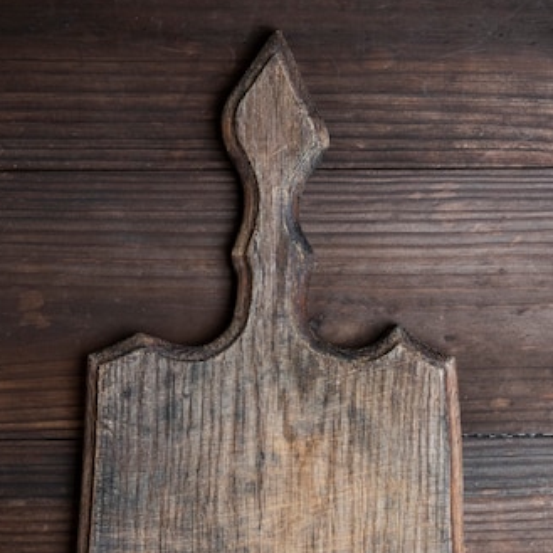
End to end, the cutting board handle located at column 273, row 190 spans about 13 cm.
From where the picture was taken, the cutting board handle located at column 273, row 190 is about 76 cm away.
